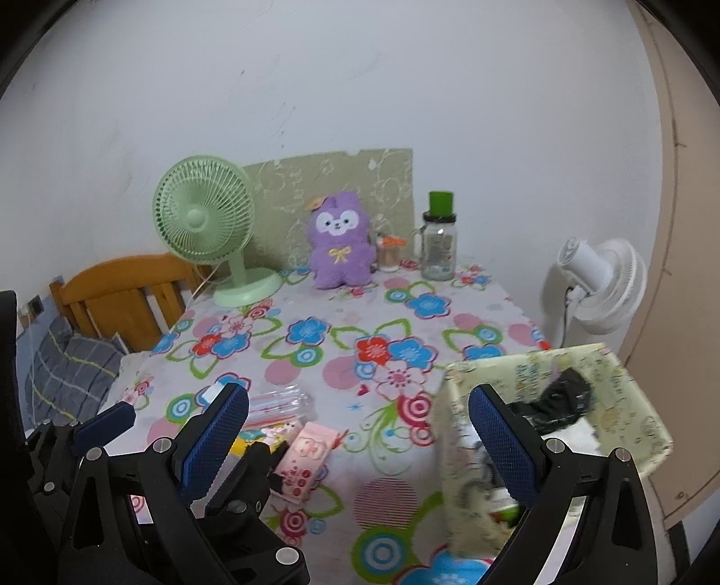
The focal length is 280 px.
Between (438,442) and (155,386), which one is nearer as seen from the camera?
(438,442)

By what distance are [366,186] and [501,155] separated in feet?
1.209

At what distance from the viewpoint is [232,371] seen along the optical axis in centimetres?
38.6

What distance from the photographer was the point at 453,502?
15.8 centimetres

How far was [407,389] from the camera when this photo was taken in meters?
0.334

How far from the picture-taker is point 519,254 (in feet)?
2.309

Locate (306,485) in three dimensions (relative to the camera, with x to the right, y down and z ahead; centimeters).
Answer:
(-5.0, 16.9, 22.4)

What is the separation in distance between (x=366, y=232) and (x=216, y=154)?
0.440 m

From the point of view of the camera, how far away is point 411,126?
544mm

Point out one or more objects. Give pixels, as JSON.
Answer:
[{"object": "basket", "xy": [630, 387]}]

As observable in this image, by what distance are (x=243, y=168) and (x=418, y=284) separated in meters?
0.510

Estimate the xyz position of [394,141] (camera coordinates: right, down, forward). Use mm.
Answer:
(86, -394, 564)

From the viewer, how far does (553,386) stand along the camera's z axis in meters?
0.216

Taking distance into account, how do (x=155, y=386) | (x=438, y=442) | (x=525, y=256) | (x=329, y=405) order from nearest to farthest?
(x=438, y=442)
(x=329, y=405)
(x=155, y=386)
(x=525, y=256)

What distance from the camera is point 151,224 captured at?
0.627 metres

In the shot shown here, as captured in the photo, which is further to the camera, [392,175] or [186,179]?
[392,175]

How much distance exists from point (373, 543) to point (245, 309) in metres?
0.490

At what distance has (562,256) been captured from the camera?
0.595 m
